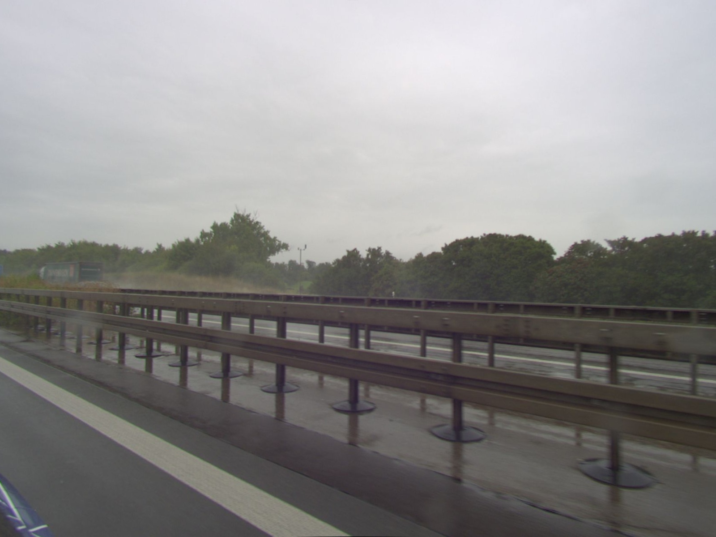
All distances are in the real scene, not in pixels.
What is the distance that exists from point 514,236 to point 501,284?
4.54 meters

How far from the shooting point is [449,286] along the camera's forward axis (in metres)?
31.1

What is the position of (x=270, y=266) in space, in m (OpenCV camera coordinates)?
(-13.47, -0.28, 68.62)

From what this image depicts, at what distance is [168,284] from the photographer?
202 feet

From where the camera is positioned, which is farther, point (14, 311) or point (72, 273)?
point (72, 273)

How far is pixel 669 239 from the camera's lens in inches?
911

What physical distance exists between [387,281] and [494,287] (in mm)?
9042

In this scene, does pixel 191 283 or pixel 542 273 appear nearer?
pixel 542 273

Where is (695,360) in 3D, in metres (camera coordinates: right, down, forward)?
(2.18, 0.57, 2.90)

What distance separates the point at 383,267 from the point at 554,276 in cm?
1362

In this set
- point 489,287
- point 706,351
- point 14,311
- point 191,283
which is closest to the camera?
point 706,351

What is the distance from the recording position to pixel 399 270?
116 feet

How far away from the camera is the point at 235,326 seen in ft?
50.8

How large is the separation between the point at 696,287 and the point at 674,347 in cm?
2327

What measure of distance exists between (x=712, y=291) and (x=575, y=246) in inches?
299

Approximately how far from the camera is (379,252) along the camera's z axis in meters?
37.2

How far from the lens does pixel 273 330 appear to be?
1382 centimetres

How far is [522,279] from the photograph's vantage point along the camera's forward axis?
27865 mm

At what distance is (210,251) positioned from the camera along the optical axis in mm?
66114

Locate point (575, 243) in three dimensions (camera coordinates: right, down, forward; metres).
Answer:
(13.34, -1.52, 27.40)

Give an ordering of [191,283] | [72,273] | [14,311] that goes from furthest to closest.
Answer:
[191,283] > [72,273] > [14,311]

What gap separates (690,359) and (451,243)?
3057 cm
